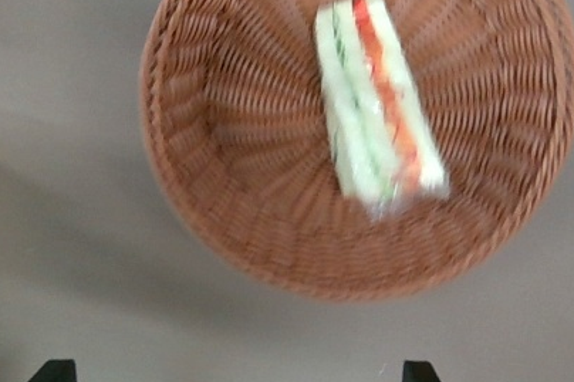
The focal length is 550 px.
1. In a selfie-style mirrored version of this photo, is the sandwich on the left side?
yes
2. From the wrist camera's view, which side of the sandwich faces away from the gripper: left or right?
right
